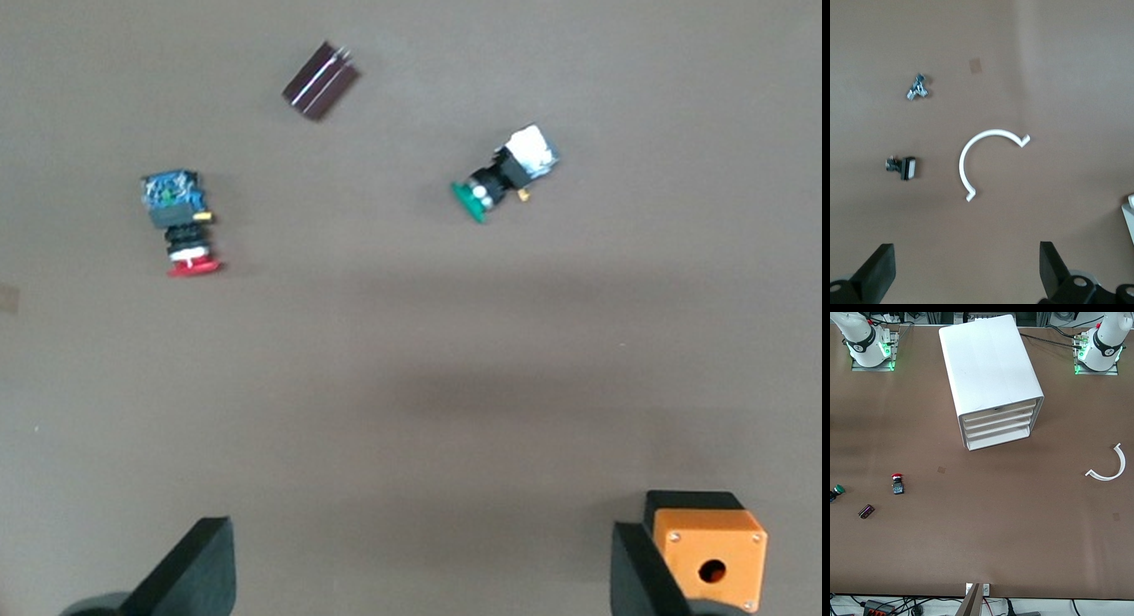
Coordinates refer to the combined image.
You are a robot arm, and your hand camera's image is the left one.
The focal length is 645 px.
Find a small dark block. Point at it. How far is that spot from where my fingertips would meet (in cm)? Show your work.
Where the fingertips would meet: pixel (427, 534), depth ≈ 16.4 cm
Small dark block: pixel (318, 81), depth ≈ 46.3 cm
Ahead = object depth − fingertip depth = 46.3 − 16.4 = 29.9 cm
Right of the fingertips ≈ -10.0 cm
Down from the fingertips ≈ -22.0 cm
Total distance = √(ahead² + right² + down²) = √(29.9² + (-10.0)² + (-22.0)²) = 38.4 cm
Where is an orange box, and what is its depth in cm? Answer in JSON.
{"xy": [708, 549], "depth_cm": 49.8}
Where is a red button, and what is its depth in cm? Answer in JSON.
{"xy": [182, 225], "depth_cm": 48.8}
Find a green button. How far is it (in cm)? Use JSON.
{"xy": [503, 180], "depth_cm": 47.6}
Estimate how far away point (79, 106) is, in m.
0.490
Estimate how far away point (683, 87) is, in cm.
47.9
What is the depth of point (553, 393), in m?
0.531
